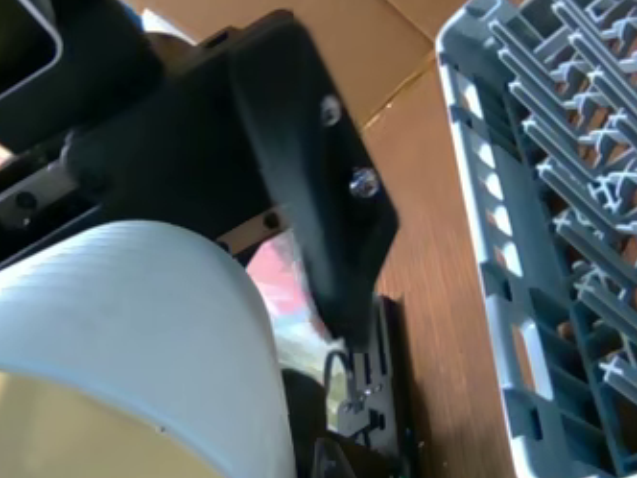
[request] Which of the surface at [568, 271] and the surface at [530, 396] is the camera farther from? Tell me briefly.
[reply] The farther one is the surface at [568, 271].
[request] Give me the depth of the surface at [121, 206]. (in meters) Tell me briefly.
[reply] The depth is 0.173 m.
[request] The surface at [570, 29]: how much farther than the surface at [246, 331]? (in meters) Tell me briefly.
[reply] Around 0.465 m, I think.
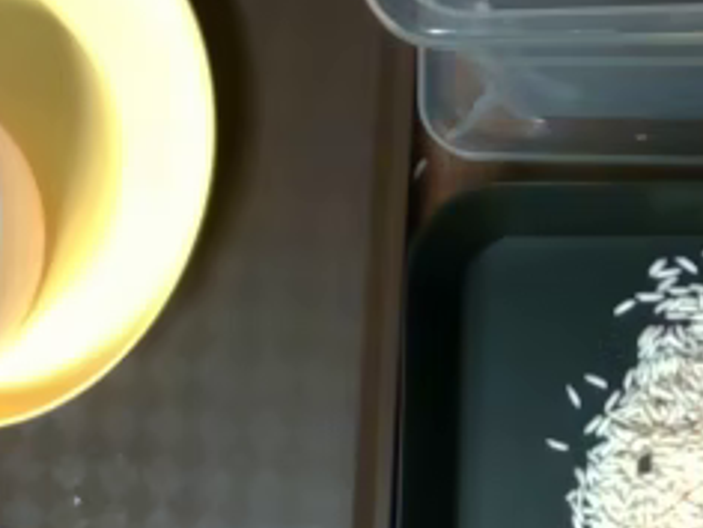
[request] Give me the depth of the surface at [594, 445]. (in meters) Tell me briefly.
[reply] The depth is 0.279 m.
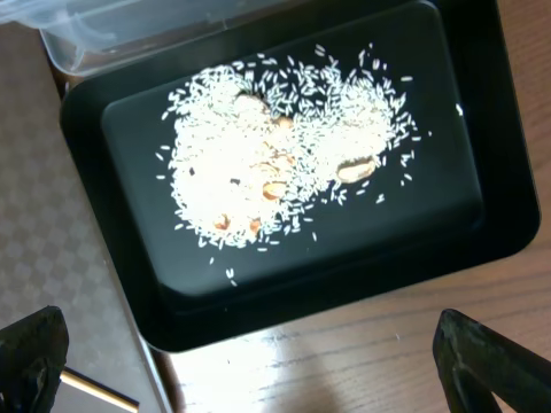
[request] Give me the depth of the surface at [507, 93]. (in meters) Tell me briefly.
[reply] The depth is 0.238 m.
